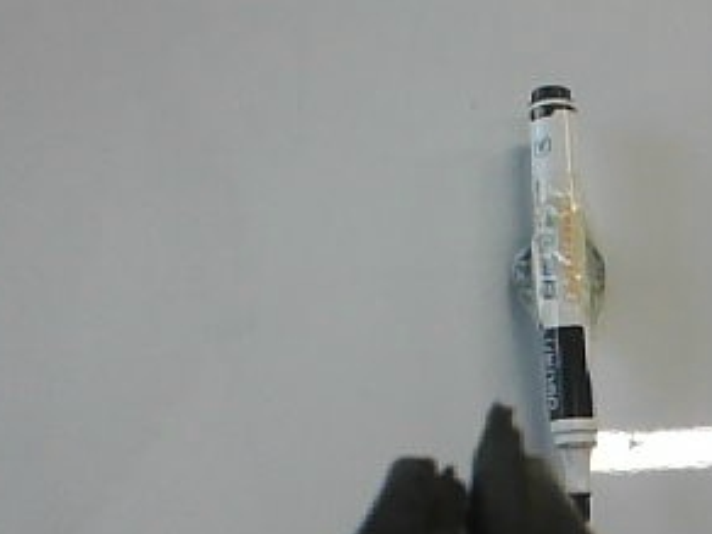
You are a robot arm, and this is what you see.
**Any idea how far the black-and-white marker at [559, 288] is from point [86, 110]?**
176 mm

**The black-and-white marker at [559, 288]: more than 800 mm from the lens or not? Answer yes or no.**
no

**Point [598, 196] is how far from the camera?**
Looks like 394 mm.

